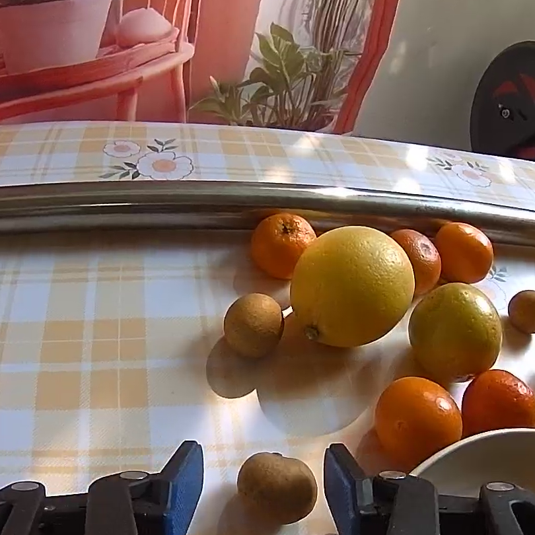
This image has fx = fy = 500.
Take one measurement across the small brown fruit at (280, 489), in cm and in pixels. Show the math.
True size ≈ 3.0 cm
Endpoints: (237, 476), (316, 501)
Apparent size = √((316 - 237)² + (501 - 476)²) = 83 px
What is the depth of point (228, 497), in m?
0.181
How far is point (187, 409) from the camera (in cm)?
20.3
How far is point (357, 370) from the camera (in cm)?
23.1
